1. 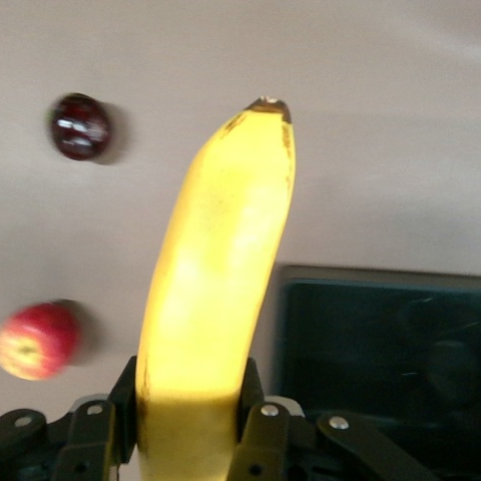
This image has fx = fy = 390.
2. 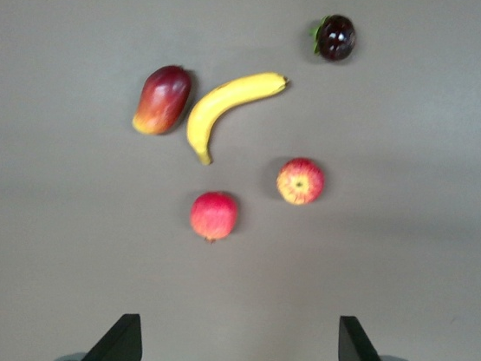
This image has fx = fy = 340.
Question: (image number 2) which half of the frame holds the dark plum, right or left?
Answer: Right.

